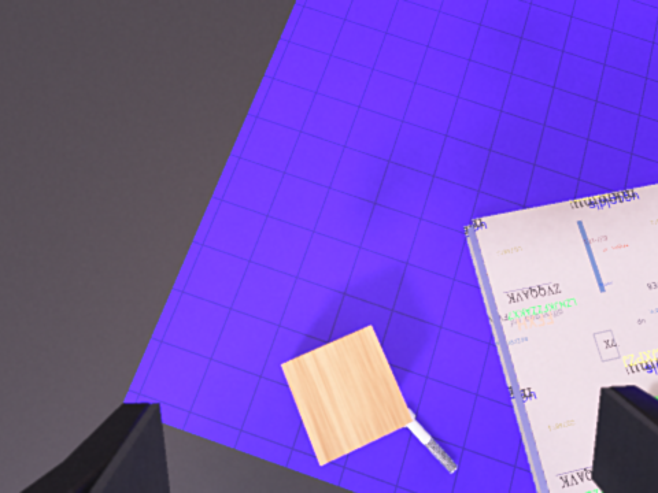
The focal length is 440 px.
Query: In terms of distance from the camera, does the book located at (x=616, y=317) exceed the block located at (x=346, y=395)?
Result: yes
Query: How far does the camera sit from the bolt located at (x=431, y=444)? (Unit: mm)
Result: 203 mm
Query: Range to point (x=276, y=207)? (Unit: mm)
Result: 232 mm
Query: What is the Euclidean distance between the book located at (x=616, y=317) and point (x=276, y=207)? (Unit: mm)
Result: 177 mm
